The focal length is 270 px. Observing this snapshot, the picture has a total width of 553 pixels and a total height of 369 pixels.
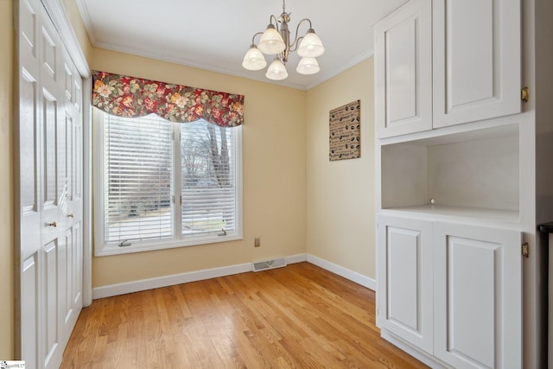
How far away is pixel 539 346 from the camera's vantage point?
4.18 ft

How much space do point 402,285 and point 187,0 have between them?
2.68 meters

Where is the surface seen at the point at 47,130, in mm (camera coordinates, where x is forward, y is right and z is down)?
(1469, -1260, -299)

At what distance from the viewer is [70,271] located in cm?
202

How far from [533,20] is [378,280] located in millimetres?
1754

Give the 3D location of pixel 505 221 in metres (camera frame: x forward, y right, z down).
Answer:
(1.36, 1.17, 0.19)

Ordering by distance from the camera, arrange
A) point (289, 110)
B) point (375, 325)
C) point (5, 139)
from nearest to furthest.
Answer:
point (5, 139) < point (375, 325) < point (289, 110)

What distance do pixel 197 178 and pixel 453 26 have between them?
9.03 feet

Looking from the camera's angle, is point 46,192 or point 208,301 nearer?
point 46,192

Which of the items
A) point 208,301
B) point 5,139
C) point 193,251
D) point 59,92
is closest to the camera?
point 5,139

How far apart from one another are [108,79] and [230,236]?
2175 millimetres

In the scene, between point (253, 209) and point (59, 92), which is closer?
point (59, 92)

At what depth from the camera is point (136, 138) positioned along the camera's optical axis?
292cm

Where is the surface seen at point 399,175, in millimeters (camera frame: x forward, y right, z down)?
(2141, 986, -69)

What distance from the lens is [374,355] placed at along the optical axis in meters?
1.85

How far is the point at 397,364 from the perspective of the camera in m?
1.76

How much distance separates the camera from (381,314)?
2020 millimetres

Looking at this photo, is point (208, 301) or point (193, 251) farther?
point (193, 251)

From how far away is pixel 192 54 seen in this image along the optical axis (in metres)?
2.97

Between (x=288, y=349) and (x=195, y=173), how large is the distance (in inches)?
84.8

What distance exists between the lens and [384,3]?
2131mm

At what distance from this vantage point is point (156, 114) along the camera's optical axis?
296 cm

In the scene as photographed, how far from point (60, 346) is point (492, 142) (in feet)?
10.6
